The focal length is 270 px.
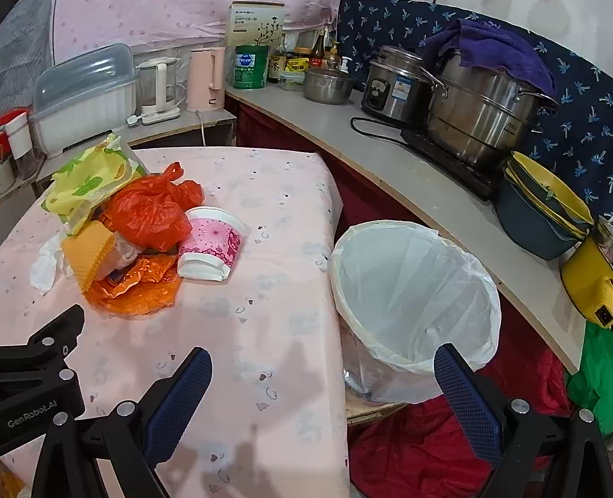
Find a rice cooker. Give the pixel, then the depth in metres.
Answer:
(393, 91), 0.719 metres

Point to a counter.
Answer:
(411, 183)

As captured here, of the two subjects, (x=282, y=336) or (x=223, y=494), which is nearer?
(x=223, y=494)

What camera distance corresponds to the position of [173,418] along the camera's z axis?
7.0 cm

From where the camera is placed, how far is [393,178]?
0.507 m

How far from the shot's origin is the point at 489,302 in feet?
1.034

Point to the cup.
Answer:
[211, 245]

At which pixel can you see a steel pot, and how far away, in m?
[478,112], 0.467 m

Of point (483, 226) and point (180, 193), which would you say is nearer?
point (180, 193)

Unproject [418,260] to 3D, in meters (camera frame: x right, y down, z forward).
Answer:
(0.192, 0.018, 0.445)

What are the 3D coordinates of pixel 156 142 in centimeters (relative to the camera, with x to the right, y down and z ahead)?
(-46.5, -33.8, 71.5)

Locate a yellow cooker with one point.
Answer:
(598, 276)

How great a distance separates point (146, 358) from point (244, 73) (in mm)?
1012

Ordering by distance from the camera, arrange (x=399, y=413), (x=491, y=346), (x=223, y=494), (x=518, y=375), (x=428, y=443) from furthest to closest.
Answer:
(x=399, y=413) → (x=428, y=443) → (x=518, y=375) → (x=491, y=346) → (x=223, y=494)

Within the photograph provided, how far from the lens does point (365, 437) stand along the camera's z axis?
71.6cm

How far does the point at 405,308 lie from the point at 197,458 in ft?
1.447

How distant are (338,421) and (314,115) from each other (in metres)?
0.751

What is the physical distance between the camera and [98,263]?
225 millimetres

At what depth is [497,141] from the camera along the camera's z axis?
486 mm

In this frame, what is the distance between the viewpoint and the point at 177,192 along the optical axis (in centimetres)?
32.8

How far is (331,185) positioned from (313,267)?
0.260 metres

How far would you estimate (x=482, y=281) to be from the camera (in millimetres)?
340

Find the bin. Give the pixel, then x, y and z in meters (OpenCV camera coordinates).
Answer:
[411,294], at (0.194, 0.082, 0.480)
